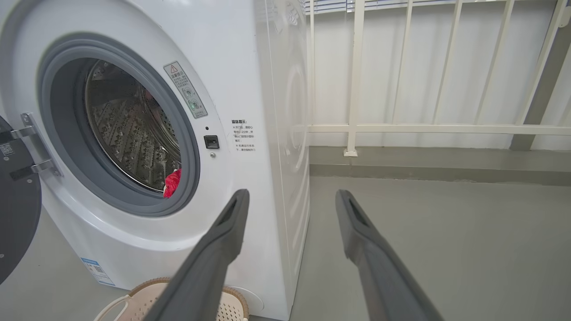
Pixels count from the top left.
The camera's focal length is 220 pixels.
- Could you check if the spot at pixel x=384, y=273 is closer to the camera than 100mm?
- yep
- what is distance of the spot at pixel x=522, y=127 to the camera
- 1057mm
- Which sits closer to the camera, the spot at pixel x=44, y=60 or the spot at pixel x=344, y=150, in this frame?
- the spot at pixel x=44, y=60
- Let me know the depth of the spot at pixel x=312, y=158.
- 1281mm
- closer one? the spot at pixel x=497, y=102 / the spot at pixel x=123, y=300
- the spot at pixel x=123, y=300
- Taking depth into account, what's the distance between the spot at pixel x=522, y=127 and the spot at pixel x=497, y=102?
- 173mm
